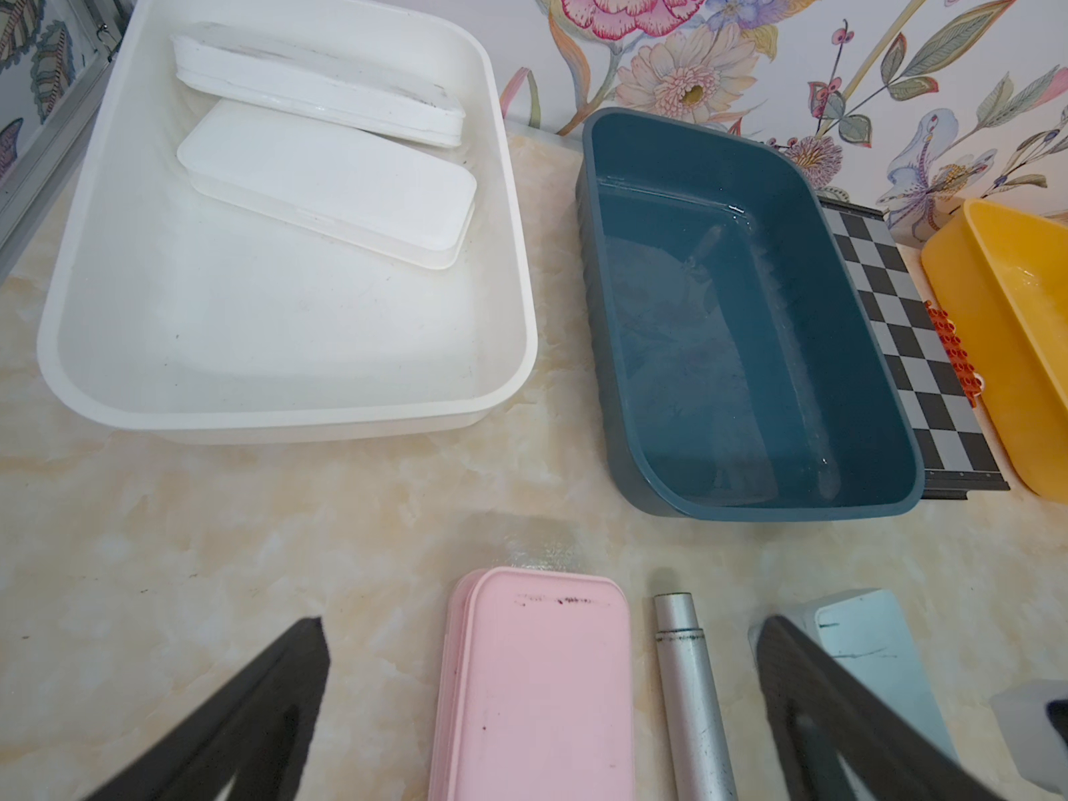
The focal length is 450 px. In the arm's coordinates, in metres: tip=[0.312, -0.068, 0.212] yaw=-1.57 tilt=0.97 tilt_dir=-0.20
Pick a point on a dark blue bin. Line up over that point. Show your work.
Dark blue bin: pixel (748, 396)
Where the gripper would land: (462, 641)
Gap right in the image ≈ 0.246 m
Gap up in the image ≈ 0.181 m
Image right, in the arm's axes = (cos(yaw), sin(yaw)) = (cos(-1.57), sin(-1.57)) = (0.001, -1.000)
Image up, in the arm's axes = (-sin(yaw), cos(yaw)) = (1.000, 0.001)
Move = gap right × image right + gap up × image up = 0.246 × (0.001, -1.000) + 0.181 × (1.000, 0.001) = (0.181, -0.246) m
New position = tip + move = (0.312, -0.068) + (0.181, -0.246) = (0.493, -0.314) m
Length of the move = √(0.181² + (-0.246)²) = 0.305 m
Already lined up (within 0.02 m)? 0.305 ≥ 0.02, so no
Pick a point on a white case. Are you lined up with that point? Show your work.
White case: pixel (232, 62)
Where the gripper would land: (462, 641)
Gap right in the image ≈ -0.188 m
Gap up in the image ≈ 0.336 m
Image right, in the arm's axes = (cos(yaw), sin(yaw)) = (cos(-1.57), sin(-1.57)) = (0.001, -1.000)
Image up, in the arm's axes = (-sin(yaw), cos(yaw)) = (1.000, 0.001)
Move = gap right × image right + gap up × image up = -0.188 × (0.001, -1.000) + 0.336 × (1.000, 0.001) = (0.336, 0.188) m
New position = tip + move = (0.312, -0.068) + (0.336, 0.188) = (0.648, 0.120) m
Length of the move = √(0.336² + 0.188²) = 0.385 m
Lined up (within 0.02 m)? 0.385 ≥ 0.02, so no
